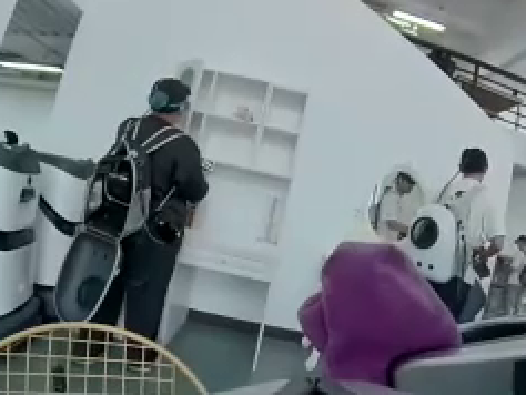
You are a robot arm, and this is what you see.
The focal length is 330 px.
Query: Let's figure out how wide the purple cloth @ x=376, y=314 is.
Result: 6.8cm.
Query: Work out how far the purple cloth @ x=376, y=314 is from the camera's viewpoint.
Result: 15.8cm.
